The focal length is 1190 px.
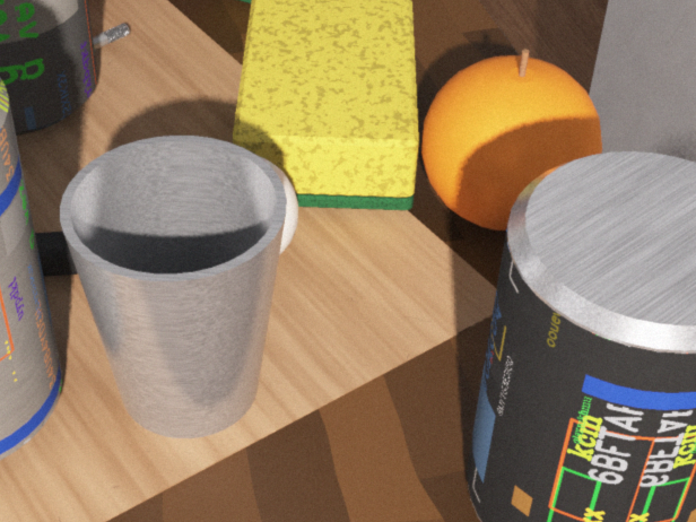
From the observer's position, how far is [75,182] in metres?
0.353

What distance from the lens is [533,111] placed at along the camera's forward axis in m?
0.425

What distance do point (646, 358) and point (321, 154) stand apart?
0.200m

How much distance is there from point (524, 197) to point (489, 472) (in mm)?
85

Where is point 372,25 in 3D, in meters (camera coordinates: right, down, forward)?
(0.010, -0.100, 0.508)

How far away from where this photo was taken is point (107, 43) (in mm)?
547

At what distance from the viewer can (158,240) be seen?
0.389 metres

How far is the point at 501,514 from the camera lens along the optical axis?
348 millimetres

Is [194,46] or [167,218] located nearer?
[167,218]

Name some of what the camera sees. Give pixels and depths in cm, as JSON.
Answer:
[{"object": "sponge", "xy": [332, 96], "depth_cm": 46.9}, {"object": "can", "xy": [626, 346], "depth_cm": 27.9}, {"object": "cup", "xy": [186, 320], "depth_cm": 33.8}]

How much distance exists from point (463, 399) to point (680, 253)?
0.125m

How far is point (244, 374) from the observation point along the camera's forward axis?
0.374 metres

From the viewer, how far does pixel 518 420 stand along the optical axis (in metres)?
0.320

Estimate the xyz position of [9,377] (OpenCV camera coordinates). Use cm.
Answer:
(-10.0, 3.5, 35.3)

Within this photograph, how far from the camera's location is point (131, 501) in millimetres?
367

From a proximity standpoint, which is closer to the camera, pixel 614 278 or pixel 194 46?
pixel 614 278

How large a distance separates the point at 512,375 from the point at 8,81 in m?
0.261
